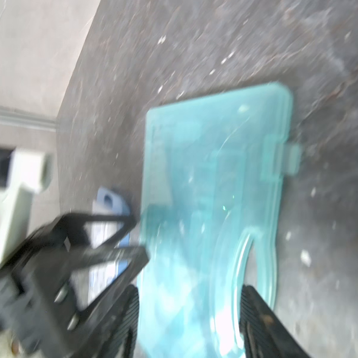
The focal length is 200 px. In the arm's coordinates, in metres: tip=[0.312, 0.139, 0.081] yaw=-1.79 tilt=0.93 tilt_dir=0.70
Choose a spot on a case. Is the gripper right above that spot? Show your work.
Case: at (211, 170)
Where the gripper would land: (265, 259)
Offset right in the picture ≈ -0.050 m
Offset up in the picture ≈ 0.062 m
Picture right, in the arm's axes = (cos(yaw), sin(yaw)) = (cos(-1.79), sin(-1.79)) = (-0.217, -0.976)
Picture up, in the arm's axes = (-sin(yaw), cos(yaw)) = (0.976, -0.217)
Move = offset right × picture right + offset up × picture up = -0.050 × (-0.217, -0.976) + 0.062 × (0.976, -0.217) = (0.071, 0.035) m
Goal = tip + move = (0.312, 0.139) + (0.071, 0.035) = (0.383, 0.174) m
Length of the move = √(0.071² + 0.035²) = 0.079 m
Lined up (within 0.02 m)? 0.079 ≥ 0.02, so no
